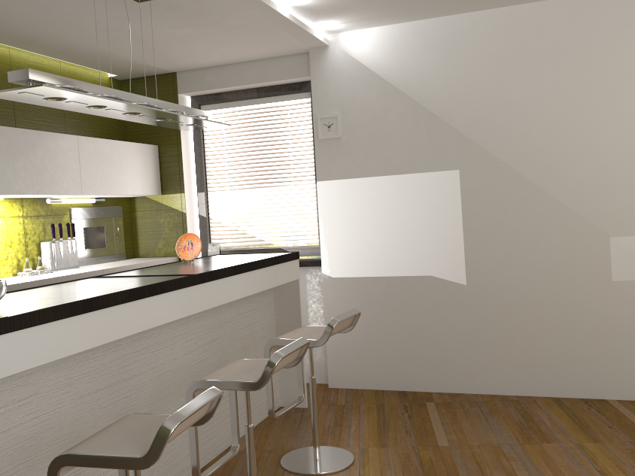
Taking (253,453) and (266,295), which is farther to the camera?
(266,295)

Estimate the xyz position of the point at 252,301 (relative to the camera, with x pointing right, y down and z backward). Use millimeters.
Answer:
(-440, 427, -4485)

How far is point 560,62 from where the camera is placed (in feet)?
15.1

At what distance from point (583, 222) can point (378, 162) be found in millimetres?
1504

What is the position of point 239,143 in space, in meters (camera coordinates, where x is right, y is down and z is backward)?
(-0.67, -0.82, -5.77)

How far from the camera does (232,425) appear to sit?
319 cm

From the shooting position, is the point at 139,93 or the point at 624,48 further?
the point at 139,93

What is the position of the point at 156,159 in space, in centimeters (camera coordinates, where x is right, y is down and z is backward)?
(-139, -69, -576)

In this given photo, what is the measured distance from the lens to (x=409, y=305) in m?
5.05

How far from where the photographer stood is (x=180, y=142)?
18.8ft

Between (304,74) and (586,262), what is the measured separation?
2.54 meters

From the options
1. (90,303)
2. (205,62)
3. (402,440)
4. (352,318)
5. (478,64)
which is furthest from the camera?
(205,62)

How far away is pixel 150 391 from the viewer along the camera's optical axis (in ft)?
10.8

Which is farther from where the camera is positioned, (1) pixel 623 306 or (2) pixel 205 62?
(2) pixel 205 62

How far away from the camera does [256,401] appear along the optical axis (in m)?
4.48

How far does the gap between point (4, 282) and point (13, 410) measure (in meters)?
0.49

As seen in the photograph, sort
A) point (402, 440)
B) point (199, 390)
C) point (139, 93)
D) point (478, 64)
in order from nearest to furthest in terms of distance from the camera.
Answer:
1. point (199, 390)
2. point (402, 440)
3. point (478, 64)
4. point (139, 93)

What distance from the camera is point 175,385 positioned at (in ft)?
11.6

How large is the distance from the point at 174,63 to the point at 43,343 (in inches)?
139

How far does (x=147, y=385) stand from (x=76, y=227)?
2343 millimetres

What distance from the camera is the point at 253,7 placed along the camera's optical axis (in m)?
4.04

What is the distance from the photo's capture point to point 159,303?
10.0ft

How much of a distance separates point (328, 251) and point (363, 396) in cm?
114
